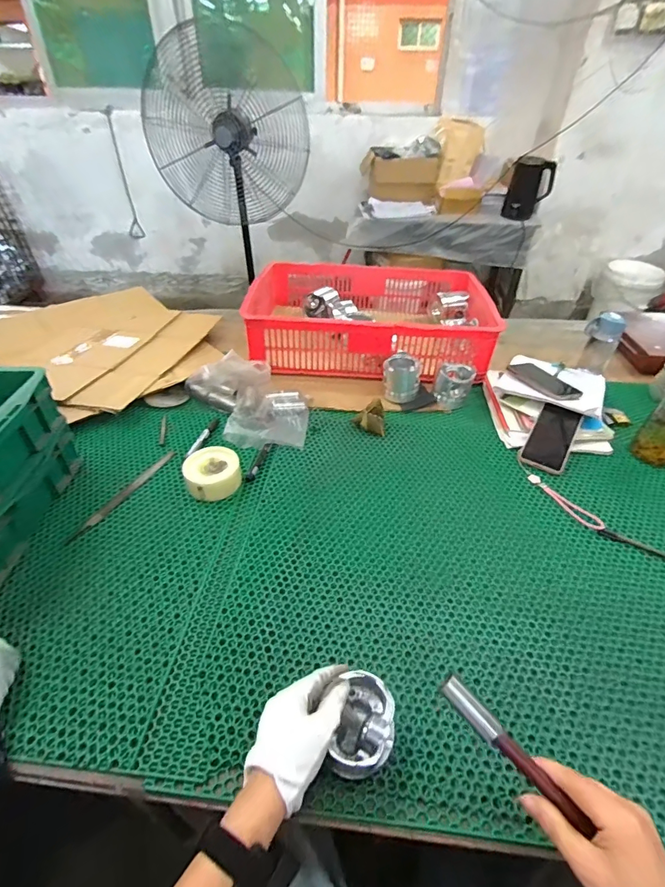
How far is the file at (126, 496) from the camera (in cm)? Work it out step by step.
Edge pixels: (66, 543), (174, 452)
Actual span across the line of sight: about 25.8 cm
Apparent span = sqrt((174 - 66)^2 + (543 - 452)^2) = 141 px
Focal length: about 420 px
Distance from the camera = focal length * actual span / apparent span = 420 * 25.8 / 141 = 76.9 cm
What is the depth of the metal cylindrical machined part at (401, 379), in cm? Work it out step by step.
Edge pixels: (401, 352), (401, 405)
Actual span across the line of sight: about 12.3 cm
Apparent span = 405 - 352 = 53 px
Distance from the camera = focal length * actual span / apparent span = 420 * 12.3 / 53 = 97.5 cm
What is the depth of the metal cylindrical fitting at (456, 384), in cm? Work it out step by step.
Edge pixels: (450, 362), (450, 411)
Actual span across the line of sight: about 11.2 cm
Apparent span = 411 - 362 = 49 px
Distance from the camera = focal length * actual span / apparent span = 420 * 11.2 / 49 = 96.0 cm
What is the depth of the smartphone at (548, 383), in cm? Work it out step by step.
Edge pixels: (508, 365), (578, 398)
Actual span across the line of sight: about 17.5 cm
Apparent span = sqrt((578 - 508)^2 + (398 - 365)^2) = 77 px
Distance from the camera = focal length * actual span / apparent span = 420 * 17.5 / 77 = 95.5 cm
